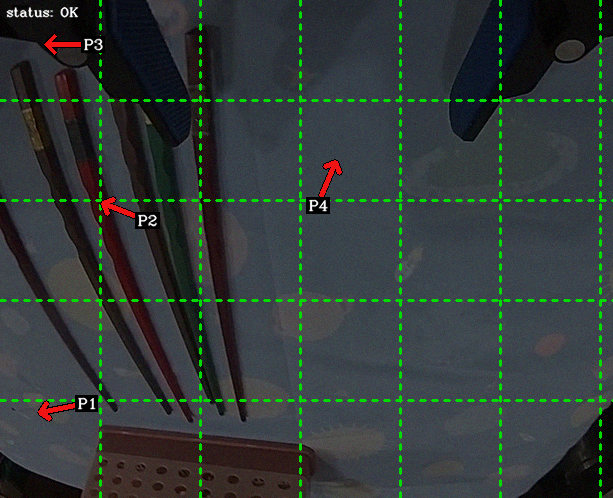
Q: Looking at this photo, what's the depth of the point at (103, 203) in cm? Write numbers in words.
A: Eighteen centimetres
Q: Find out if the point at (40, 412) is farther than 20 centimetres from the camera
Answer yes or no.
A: Yes
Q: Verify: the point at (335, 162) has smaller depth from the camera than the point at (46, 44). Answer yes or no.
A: No
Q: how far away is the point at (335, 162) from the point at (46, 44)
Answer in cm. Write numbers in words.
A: Eleven centimetres
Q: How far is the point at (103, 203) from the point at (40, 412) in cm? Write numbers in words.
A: Twenty-seven centimetres
